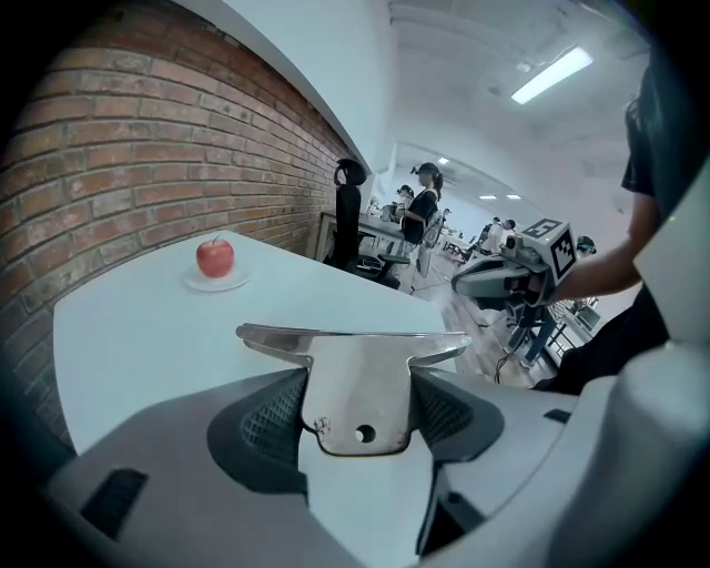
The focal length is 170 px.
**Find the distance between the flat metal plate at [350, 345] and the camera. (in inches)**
3.9

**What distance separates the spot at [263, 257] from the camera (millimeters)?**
438

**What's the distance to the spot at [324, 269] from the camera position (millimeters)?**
476

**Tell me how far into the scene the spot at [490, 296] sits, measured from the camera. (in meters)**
0.193

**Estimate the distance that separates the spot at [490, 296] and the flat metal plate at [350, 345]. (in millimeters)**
212

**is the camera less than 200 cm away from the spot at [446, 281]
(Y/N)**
N

